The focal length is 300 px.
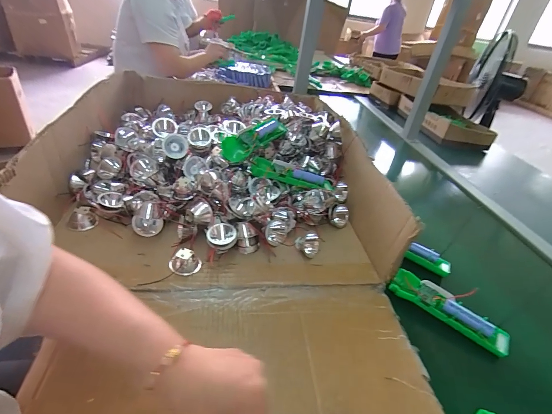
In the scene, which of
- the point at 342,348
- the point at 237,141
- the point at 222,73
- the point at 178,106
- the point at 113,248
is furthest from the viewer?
the point at 222,73

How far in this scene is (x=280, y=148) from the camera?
0.584 meters

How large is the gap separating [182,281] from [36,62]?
6.867ft

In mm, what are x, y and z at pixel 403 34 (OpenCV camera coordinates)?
(996, -1349, 2310)

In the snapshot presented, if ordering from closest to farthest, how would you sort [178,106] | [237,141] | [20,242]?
[20,242], [237,141], [178,106]

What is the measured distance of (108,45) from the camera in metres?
1.896

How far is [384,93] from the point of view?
1208 mm

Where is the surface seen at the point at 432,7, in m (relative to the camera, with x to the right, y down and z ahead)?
(1.091, -1.391, 2.067)

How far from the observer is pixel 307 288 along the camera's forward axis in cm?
43.3

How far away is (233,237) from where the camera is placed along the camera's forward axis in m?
0.452

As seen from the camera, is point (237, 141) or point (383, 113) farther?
point (383, 113)

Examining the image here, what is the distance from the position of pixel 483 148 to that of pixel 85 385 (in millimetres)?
1112

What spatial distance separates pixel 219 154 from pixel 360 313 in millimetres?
336

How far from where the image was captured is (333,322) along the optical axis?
39.6 cm

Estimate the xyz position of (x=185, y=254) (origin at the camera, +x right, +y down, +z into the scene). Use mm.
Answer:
(-126, 67, 412)

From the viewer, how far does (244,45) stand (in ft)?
4.684

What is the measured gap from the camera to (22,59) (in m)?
1.732

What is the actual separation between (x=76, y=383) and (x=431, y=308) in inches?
17.31

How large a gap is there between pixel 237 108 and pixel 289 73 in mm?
768

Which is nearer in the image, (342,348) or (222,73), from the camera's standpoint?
(342,348)

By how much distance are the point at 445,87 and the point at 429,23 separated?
1726 mm

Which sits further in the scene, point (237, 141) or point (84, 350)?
point (237, 141)

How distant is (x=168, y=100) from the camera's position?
2.254 ft
